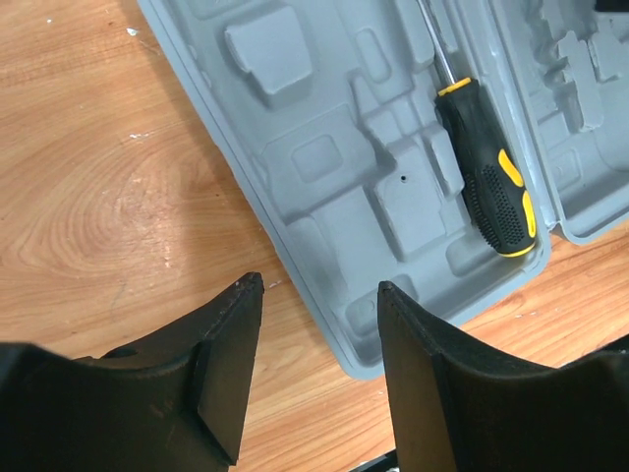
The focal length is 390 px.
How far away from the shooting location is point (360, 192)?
166mm

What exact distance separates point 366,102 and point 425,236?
66 millimetres

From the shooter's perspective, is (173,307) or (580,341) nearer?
(173,307)

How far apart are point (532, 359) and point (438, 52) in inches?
7.23

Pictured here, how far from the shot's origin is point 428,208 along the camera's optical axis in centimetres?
17.6

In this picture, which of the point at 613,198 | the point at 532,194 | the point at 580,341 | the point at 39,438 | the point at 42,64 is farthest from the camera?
the point at 580,341

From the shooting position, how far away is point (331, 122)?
16.8cm

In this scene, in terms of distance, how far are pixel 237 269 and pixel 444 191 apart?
0.10 meters

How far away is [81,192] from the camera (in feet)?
0.51

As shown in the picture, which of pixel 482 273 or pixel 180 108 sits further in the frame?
pixel 482 273

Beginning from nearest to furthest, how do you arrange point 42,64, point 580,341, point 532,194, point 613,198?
1. point 42,64
2. point 532,194
3. point 613,198
4. point 580,341

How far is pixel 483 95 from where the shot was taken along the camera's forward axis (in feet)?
0.55

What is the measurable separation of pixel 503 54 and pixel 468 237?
0.08 m

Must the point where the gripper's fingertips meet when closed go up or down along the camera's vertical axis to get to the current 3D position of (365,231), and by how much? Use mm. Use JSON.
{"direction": "up", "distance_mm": 22}

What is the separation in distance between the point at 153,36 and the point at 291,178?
78mm

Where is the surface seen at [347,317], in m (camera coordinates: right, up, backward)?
(0.013, -0.036, -0.181)

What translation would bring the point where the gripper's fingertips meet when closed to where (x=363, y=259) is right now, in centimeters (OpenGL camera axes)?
(2.0, 1.0, -2.5)

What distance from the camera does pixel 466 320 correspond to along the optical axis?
0.615 ft

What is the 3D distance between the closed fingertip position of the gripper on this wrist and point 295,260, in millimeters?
20

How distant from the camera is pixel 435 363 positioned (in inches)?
2.90

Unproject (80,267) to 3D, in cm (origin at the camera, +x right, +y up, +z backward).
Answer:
(-10.1, -1.2, -15.9)

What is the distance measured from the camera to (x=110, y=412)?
1.98 inches

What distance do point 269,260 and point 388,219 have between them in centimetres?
5.8

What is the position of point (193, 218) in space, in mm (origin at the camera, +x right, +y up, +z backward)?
(-56, 9, -167)

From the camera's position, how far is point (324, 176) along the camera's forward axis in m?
0.17

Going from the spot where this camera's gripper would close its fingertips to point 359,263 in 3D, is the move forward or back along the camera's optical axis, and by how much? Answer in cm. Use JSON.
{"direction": "forward", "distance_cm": 2.5}

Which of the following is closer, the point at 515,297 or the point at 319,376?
the point at 319,376
